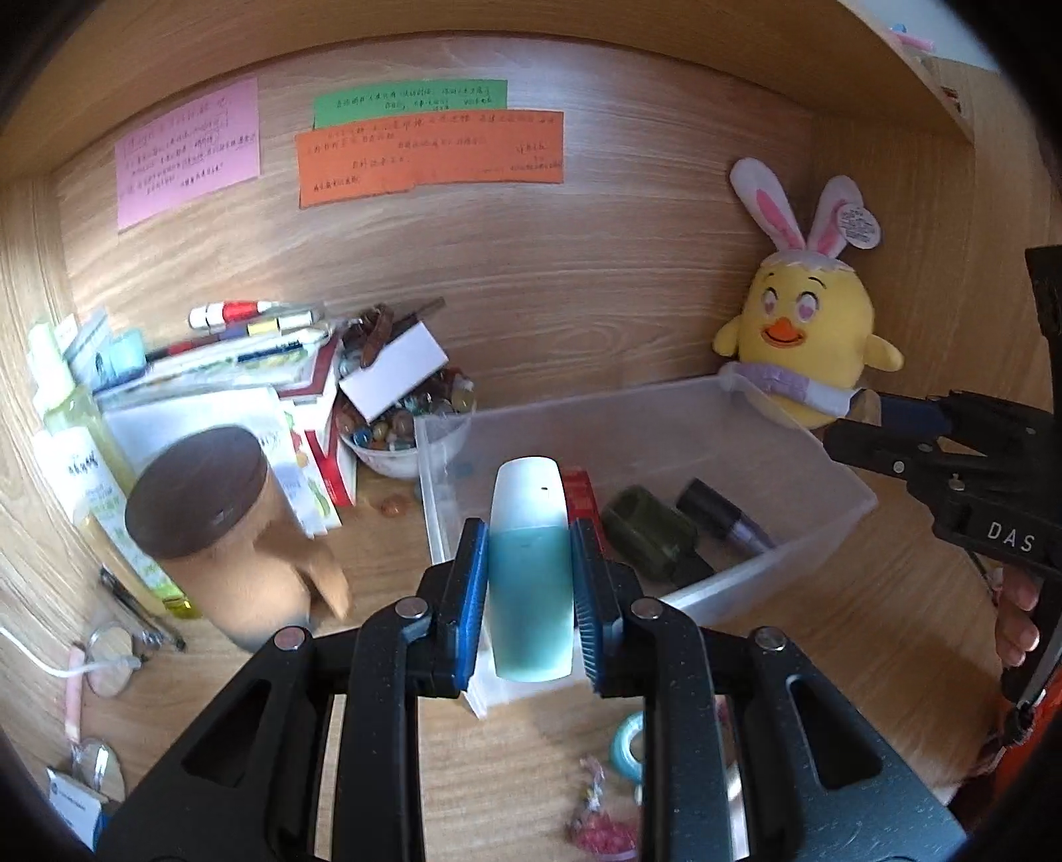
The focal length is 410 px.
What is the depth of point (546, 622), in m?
0.10
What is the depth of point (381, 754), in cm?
3.8
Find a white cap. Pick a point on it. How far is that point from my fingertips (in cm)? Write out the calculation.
Where the fingertips would meet: pixel (530, 535), depth: about 13.1 cm
White cap: pixel (529, 494), depth: about 12.0 cm
Ahead = object depth - fingertip depth = 12.0 - 13.1 = -1.1 cm
Right of the fingertips: about 0.0 cm
Down from the fingertips: about -1.5 cm
Total distance = sqrt(ahead^2 + right^2 + down^2) = sqrt((-1.1)^2 + 0.0^2 + (-1.5)^2) = 1.9 cm
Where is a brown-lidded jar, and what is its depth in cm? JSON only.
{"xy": [214, 523], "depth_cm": 12.9}
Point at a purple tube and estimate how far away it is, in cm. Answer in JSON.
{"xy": [726, 518], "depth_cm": 24.5}
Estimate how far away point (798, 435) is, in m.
0.25
